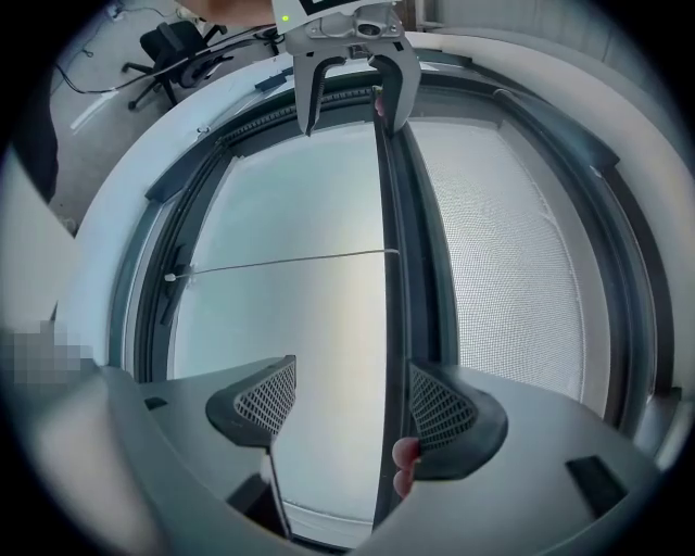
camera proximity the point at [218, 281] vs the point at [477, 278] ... the point at [477, 278]
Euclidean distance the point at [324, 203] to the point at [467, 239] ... 22.4 cm
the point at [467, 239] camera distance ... 19.2 cm
